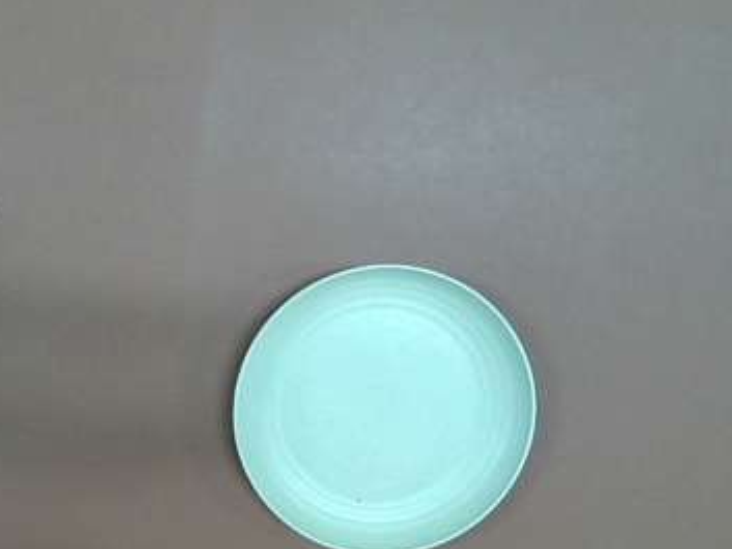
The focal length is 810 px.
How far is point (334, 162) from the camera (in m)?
0.59
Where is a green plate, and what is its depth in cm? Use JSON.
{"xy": [386, 390], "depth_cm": 61.7}
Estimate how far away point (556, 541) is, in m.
0.65
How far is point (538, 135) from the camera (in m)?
0.58
